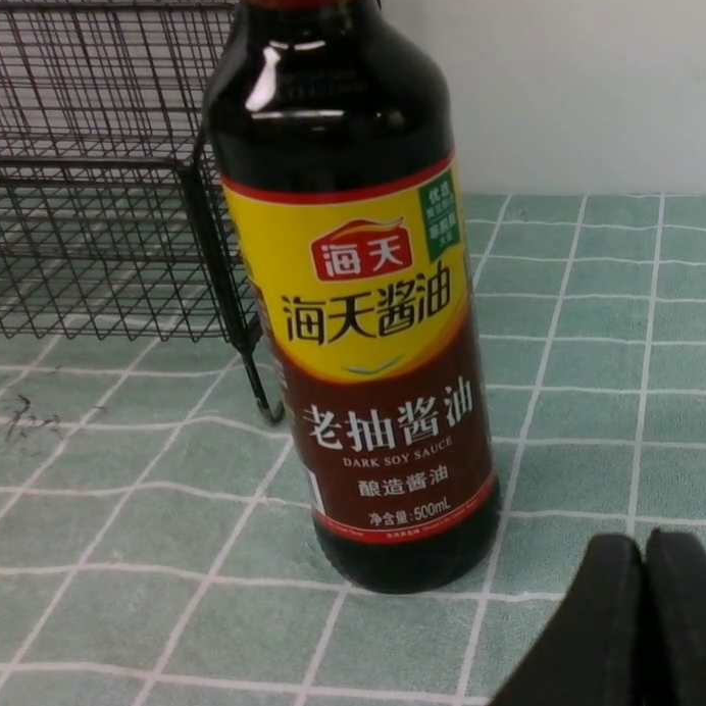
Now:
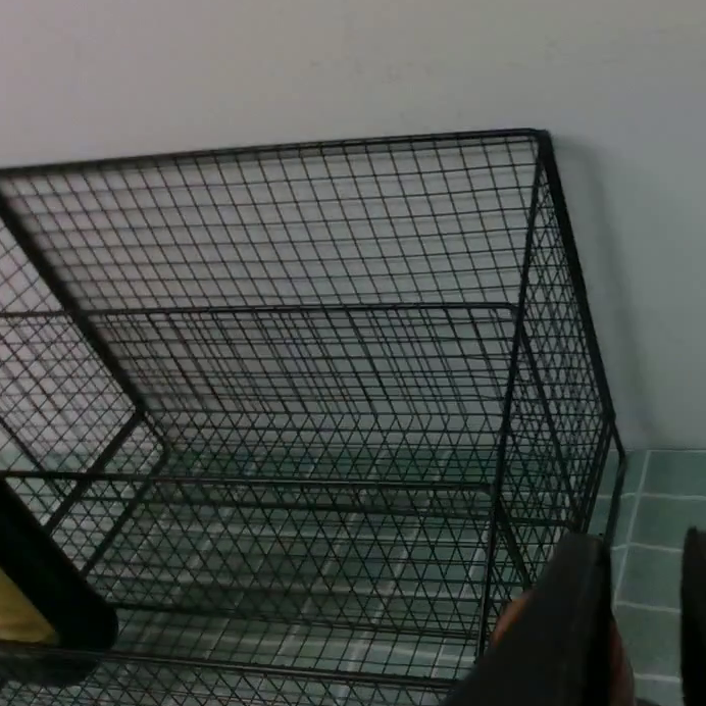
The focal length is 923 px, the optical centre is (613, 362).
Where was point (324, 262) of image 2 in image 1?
out of view
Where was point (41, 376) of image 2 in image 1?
out of view
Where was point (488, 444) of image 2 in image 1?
hidden
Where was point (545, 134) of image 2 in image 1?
out of view
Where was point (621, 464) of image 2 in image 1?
hidden
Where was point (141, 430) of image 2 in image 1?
out of view
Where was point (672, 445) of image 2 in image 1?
[462, 189]
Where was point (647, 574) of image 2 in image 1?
hidden
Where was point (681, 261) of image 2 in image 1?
out of view
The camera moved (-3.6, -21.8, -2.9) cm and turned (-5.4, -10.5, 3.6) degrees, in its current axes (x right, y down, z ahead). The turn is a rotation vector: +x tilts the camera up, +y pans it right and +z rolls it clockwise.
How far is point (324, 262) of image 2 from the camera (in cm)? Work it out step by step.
In image 1: out of view, so can't triangulate
Depth ≈ 55.6 cm
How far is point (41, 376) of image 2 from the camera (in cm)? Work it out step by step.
In image 1: out of view, so can't triangulate
Depth ≈ 66.5 cm
